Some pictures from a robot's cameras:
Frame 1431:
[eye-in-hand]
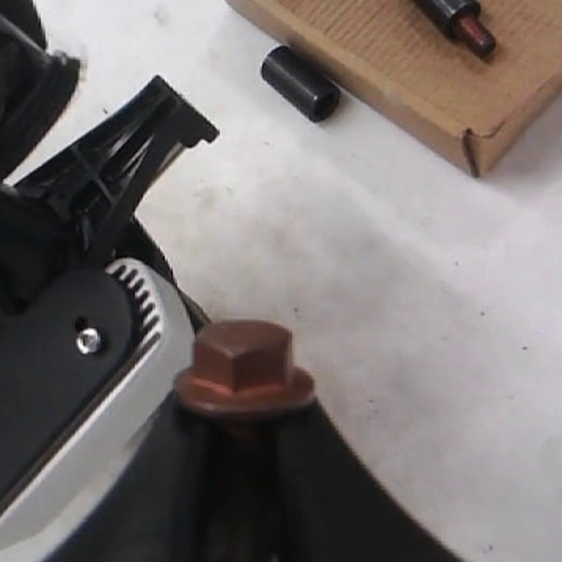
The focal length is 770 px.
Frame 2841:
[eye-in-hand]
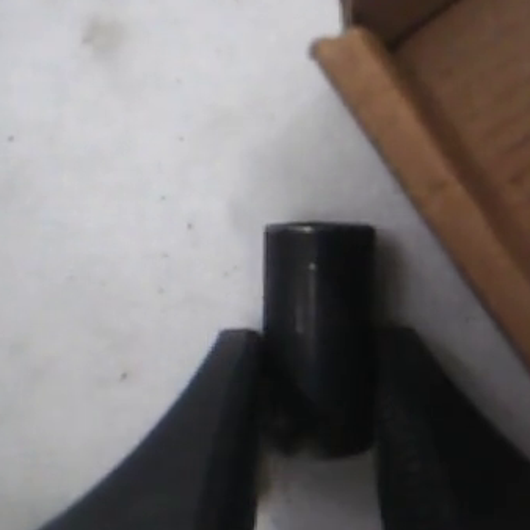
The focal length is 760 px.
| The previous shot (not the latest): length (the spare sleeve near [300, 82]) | 3.8 cm |
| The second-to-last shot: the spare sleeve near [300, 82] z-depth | 32.2 cm |
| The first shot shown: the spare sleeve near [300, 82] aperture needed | 1.9 cm |
